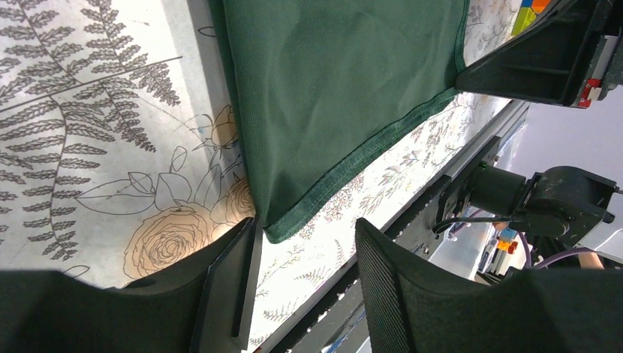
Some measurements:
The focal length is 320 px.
How far away from the viewer does the surface at (x=243, y=56) sit, in cm? Leave out the unit. 12.3
Depth comparison between the surface at (x=277, y=236) and the surface at (x=200, y=239): which is farther? surface at (x=277, y=236)
How far into the scene is the surface at (x=388, y=206), counting from the camera, in cm? Leave out the unit. 29.6
